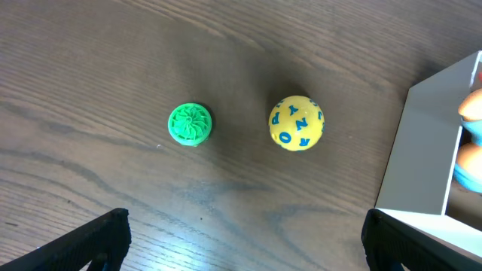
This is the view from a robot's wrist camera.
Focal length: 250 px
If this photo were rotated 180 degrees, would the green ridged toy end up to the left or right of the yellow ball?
right

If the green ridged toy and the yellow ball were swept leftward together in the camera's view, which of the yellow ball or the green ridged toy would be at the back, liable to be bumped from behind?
the yellow ball

